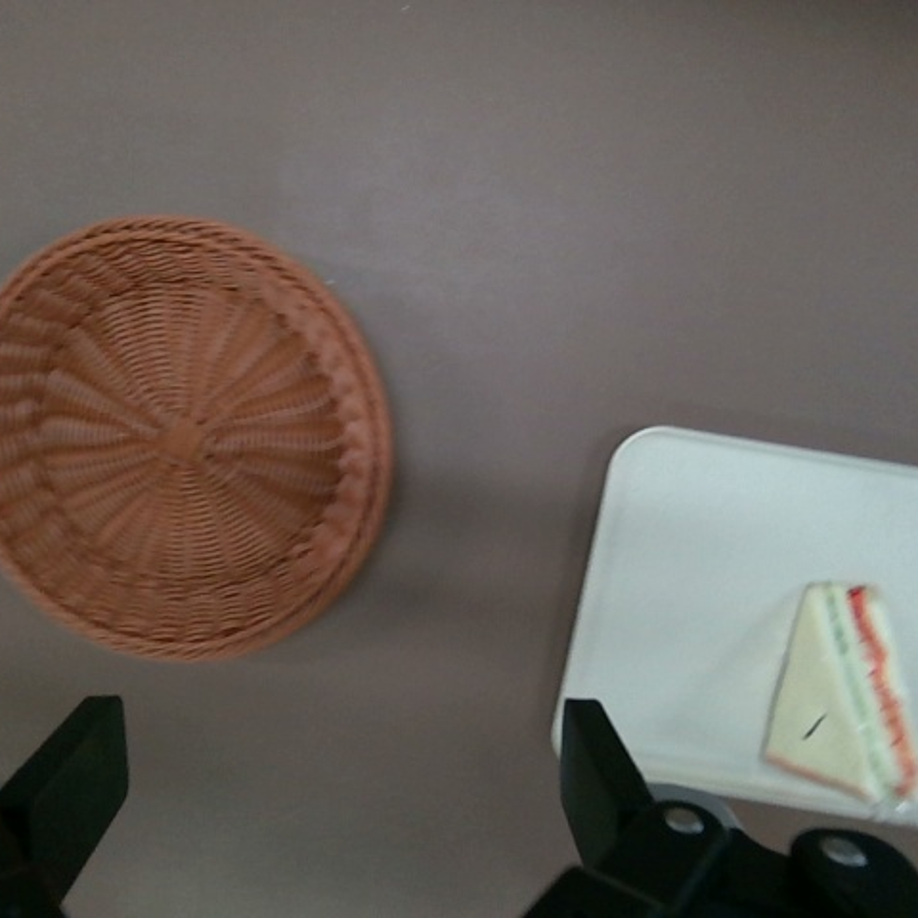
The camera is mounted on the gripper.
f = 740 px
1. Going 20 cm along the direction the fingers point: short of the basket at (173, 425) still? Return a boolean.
True
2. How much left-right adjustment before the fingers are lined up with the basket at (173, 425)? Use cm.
14.8 cm left.
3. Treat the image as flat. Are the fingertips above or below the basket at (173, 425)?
Below.
